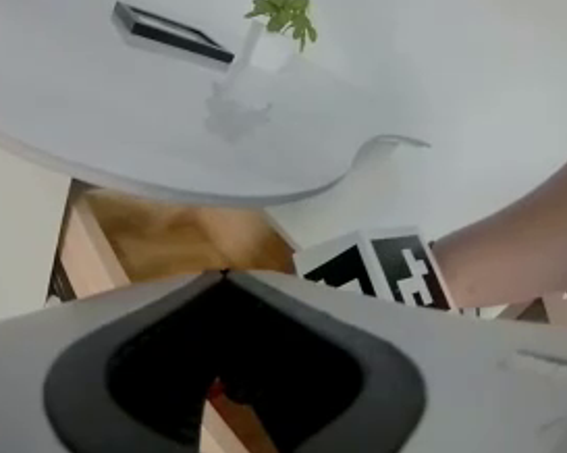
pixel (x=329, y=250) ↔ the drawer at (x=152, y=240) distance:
278 millimeters
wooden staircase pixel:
Not in the image
